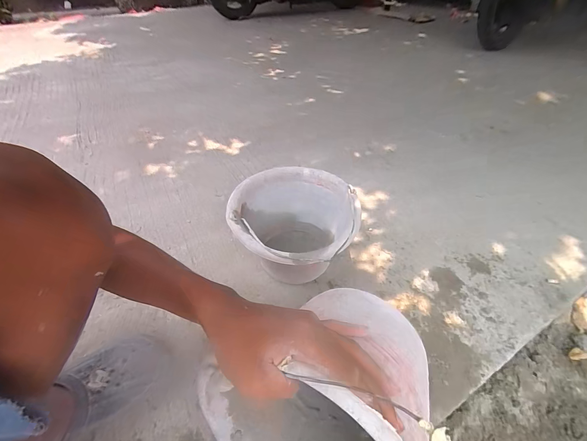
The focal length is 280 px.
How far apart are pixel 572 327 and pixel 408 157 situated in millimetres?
584

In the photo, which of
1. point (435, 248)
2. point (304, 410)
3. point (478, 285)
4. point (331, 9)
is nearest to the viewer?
point (304, 410)

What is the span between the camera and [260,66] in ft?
4.775

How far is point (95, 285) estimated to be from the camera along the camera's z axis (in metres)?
0.238

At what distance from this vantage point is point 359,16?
224.3 cm

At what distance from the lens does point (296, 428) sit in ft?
1.366

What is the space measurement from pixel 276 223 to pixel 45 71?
1549 millimetres

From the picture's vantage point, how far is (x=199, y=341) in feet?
1.702

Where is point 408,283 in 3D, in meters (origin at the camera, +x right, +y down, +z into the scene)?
(0.246, 0.135, 0.603)

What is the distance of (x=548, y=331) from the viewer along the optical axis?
24.83 inches

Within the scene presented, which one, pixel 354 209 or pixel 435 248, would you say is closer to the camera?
pixel 354 209

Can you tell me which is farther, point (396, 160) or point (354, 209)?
point (396, 160)

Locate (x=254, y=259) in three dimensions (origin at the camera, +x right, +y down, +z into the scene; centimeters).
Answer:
(-8.7, 8.7, 63.3)

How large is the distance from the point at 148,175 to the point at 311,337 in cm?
80.2

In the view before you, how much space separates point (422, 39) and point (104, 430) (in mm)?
2547

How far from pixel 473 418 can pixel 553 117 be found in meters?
1.351

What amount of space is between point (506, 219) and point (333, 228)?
481mm

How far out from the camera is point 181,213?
0.746 metres

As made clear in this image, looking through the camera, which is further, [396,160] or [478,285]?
[396,160]

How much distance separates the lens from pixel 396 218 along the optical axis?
2.434ft

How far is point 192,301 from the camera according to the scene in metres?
0.255

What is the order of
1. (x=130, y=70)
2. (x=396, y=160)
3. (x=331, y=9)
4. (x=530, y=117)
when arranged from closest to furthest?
(x=396, y=160) < (x=530, y=117) < (x=130, y=70) < (x=331, y=9)

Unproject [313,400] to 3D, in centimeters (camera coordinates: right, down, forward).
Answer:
(3.1, 28.0, 43.9)
